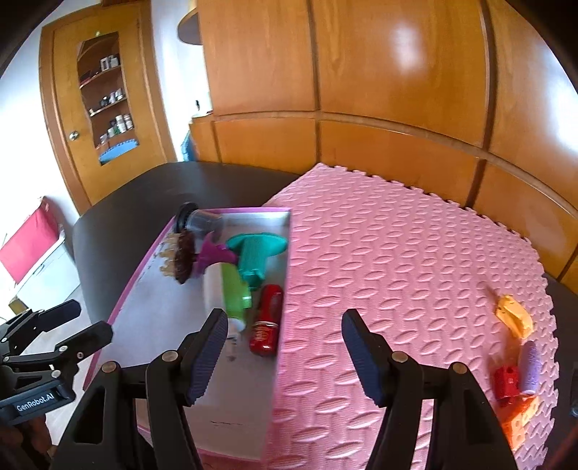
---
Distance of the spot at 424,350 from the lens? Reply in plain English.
About 0.176 metres from the camera.
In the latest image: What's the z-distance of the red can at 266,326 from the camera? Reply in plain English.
I'd estimate 0.184 metres.
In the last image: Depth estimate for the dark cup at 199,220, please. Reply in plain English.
Roughly 0.279 metres from the viewpoint.
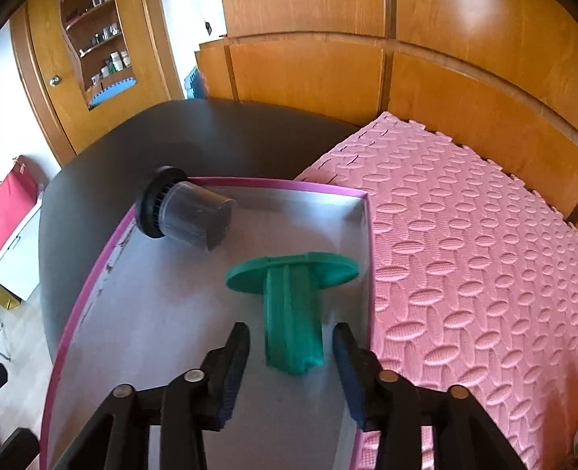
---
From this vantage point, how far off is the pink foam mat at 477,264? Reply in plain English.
0.164 metres, roughly.
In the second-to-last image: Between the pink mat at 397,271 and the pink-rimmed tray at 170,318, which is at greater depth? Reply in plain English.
The pink mat, by depth.
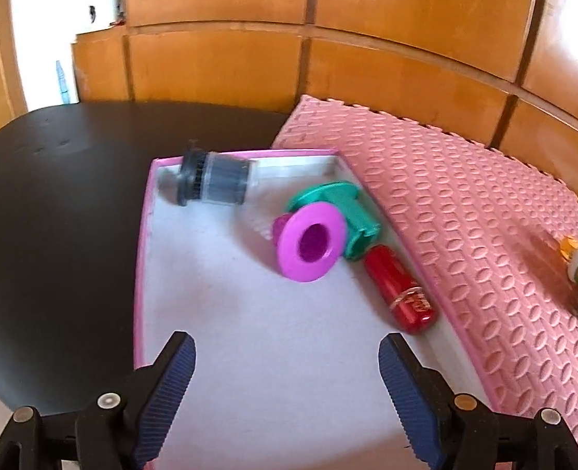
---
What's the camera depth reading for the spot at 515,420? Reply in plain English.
Looks like 0.062 metres.
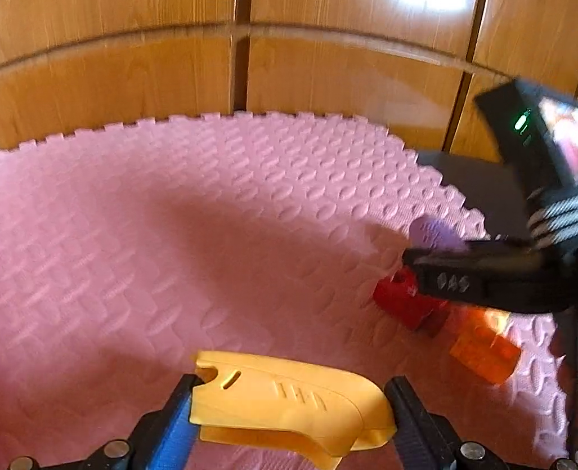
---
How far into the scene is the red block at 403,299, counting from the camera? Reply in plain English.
The depth is 0.196 metres.
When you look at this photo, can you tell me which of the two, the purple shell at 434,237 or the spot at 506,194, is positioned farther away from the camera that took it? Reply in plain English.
That's the spot at 506,194.
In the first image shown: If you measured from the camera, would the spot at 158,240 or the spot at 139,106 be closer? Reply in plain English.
The spot at 158,240, I think.
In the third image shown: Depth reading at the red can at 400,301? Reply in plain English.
About 0.202 metres from the camera.
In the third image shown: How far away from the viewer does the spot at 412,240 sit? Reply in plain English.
Depth: 0.284 metres.
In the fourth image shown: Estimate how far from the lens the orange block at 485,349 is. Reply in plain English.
0.164 metres or so.
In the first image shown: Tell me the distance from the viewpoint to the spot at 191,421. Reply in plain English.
About 0.137 metres.
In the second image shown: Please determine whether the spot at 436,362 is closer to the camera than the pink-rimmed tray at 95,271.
yep
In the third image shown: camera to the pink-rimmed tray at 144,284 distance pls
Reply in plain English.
I'd say 0.186 metres.
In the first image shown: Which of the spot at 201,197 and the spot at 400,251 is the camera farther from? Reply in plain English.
It would be the spot at 201,197.
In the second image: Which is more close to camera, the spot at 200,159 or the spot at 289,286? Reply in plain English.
That's the spot at 289,286.
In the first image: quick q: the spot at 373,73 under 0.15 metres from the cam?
nope
